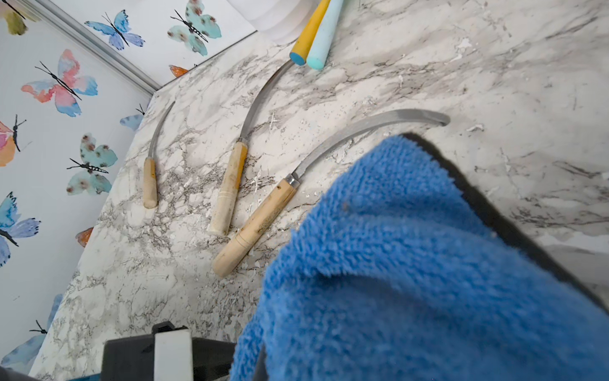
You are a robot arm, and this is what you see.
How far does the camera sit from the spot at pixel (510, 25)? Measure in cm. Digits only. 25.9
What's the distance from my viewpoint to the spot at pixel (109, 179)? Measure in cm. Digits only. 70.9
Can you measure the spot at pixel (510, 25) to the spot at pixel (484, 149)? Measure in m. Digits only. 0.118
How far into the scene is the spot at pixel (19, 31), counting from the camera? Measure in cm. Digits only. 57.1
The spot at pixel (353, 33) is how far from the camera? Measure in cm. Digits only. 37.7
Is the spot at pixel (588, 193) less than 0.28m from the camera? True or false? True.
